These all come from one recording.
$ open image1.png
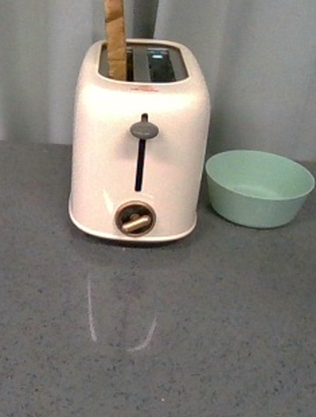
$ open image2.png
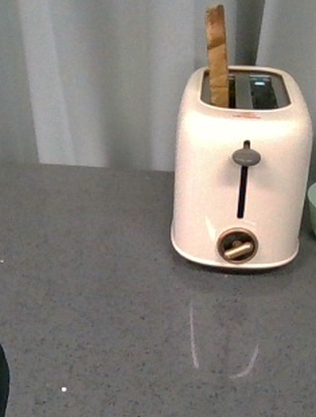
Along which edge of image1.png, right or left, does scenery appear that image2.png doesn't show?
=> Right.
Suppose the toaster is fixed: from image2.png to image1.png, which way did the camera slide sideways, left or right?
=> Right.
